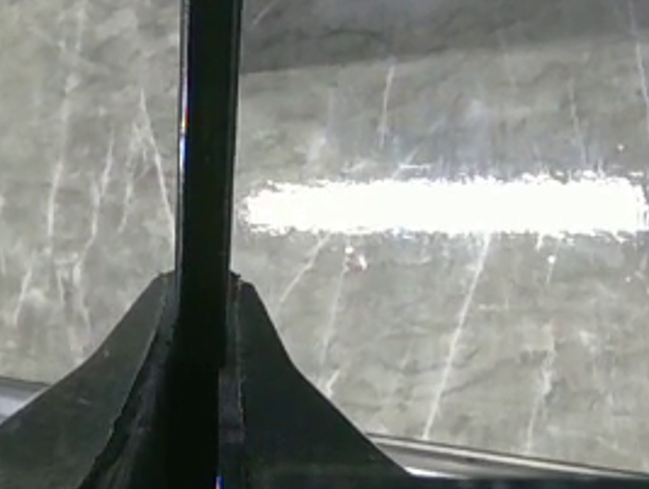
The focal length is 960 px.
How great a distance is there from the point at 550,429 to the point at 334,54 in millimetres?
160

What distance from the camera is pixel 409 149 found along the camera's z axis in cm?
35.7

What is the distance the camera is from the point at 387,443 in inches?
15.75

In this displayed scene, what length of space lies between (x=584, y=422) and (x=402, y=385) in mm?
71

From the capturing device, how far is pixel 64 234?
46.3cm

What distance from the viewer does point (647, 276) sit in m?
0.33

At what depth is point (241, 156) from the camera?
396mm

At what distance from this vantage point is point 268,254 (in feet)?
1.32

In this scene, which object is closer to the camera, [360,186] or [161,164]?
[360,186]

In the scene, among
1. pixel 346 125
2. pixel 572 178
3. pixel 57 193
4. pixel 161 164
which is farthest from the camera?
pixel 57 193

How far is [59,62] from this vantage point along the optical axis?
43.3 cm

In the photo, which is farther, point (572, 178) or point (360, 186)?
point (360, 186)

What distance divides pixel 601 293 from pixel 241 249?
14.9 centimetres

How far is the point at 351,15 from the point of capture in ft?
1.16

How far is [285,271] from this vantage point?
1.316ft

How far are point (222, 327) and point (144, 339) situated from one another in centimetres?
1.1

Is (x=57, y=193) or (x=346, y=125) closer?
(x=346, y=125)

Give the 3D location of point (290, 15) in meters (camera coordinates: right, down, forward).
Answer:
(-0.013, -0.089, 0.366)

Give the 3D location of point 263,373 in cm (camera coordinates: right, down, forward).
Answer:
(-0.7, 1.3, 10.2)

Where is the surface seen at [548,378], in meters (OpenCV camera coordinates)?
(0.080, 0.048, 0.357)

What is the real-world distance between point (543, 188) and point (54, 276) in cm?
25.5

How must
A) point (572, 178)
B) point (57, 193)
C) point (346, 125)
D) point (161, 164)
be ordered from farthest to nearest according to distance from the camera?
point (57, 193) → point (161, 164) → point (346, 125) → point (572, 178)

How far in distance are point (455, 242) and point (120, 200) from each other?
0.17 meters
